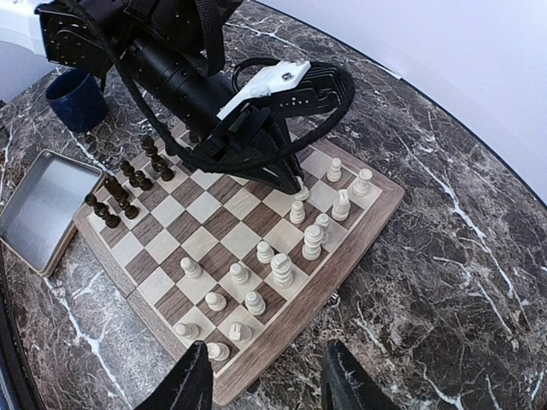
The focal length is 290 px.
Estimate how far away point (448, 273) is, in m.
0.282
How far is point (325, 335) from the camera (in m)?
0.264
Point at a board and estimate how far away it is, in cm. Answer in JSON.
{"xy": [211, 218], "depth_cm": 30.3}
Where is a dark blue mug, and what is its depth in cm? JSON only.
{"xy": [74, 97], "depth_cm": 36.2}
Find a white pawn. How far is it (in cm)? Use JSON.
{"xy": [297, 215], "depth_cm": 28.8}
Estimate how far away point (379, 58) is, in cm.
48.8
